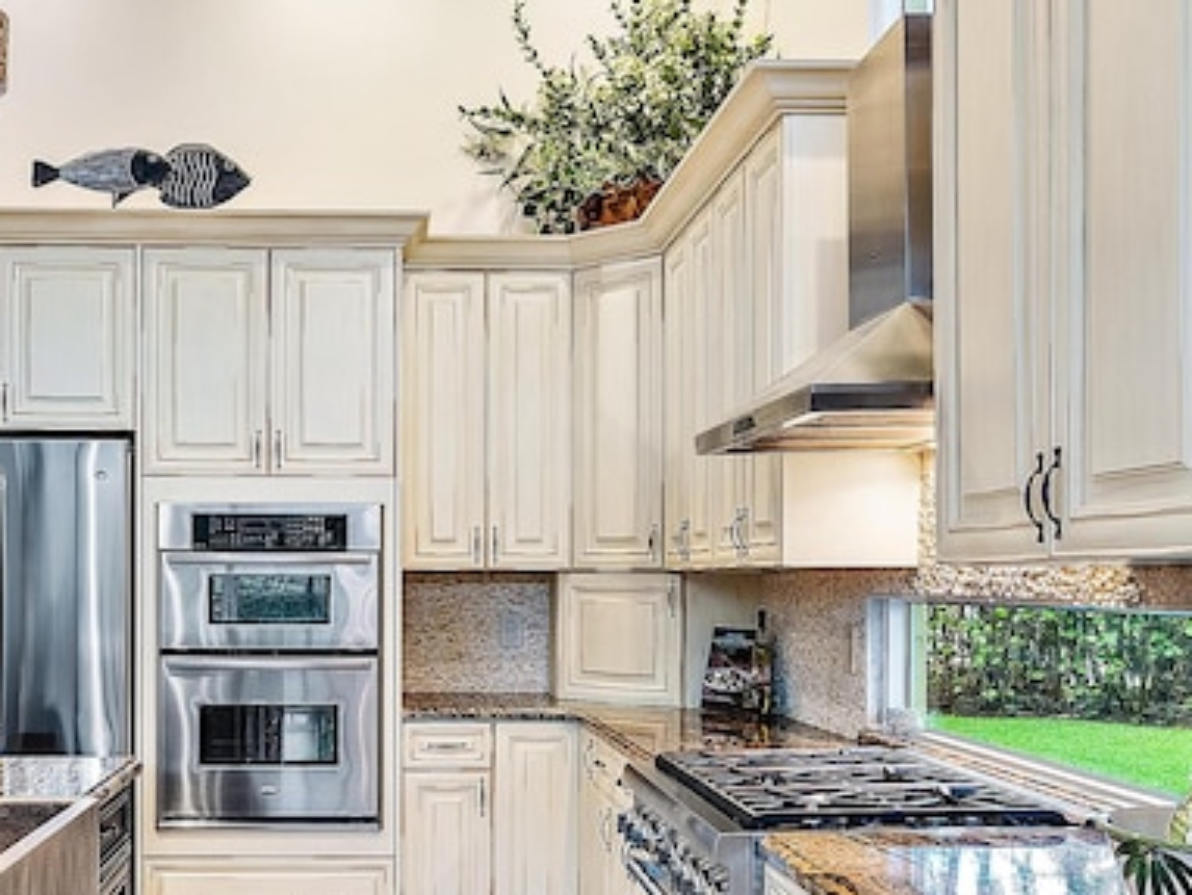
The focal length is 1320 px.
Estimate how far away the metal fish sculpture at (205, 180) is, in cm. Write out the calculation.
Edges: (160, 182), (250, 182)
Actual size ≈ 31.8 cm
Size in the image = 250 - 160 = 90 px
Distance = focal length * actual size / size in the image = 1320 * 31.8 / 90 = 466.4 cm
